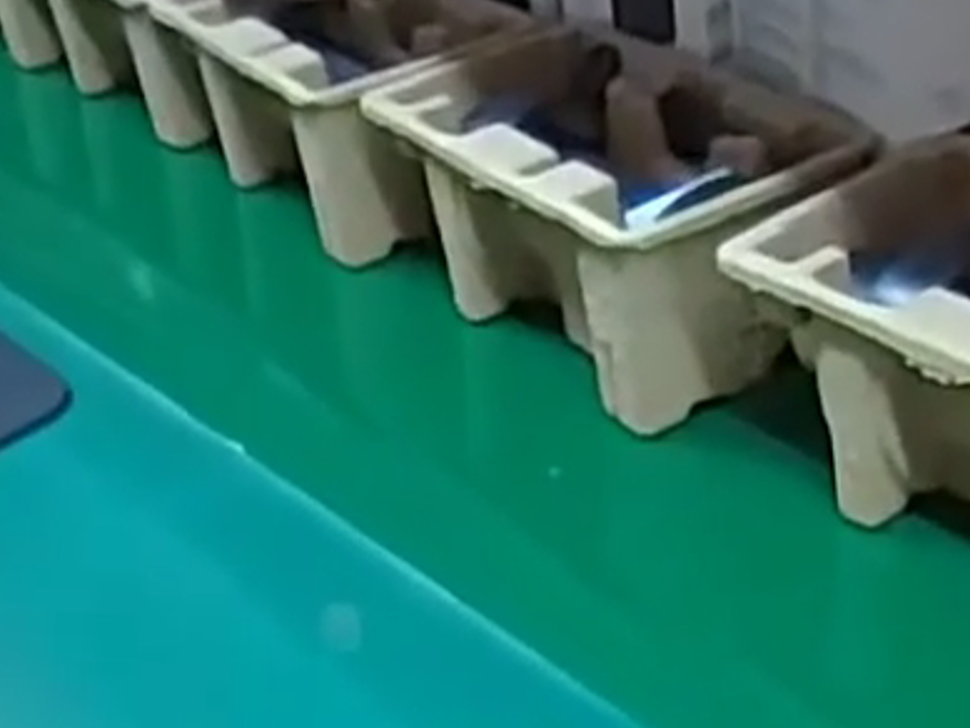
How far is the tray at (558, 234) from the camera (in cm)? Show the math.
Opposite edges: (360, 109), (753, 303)
Actual size: about 21.2 cm
Size in pixels = sqrt((753 - 360)^2 + (303 - 109)^2) = 438 px
Focal length: about 1710 px
Depth = focal length * actual size / size in pixels = 1710 * 21.2 / 438 = 82.8 cm
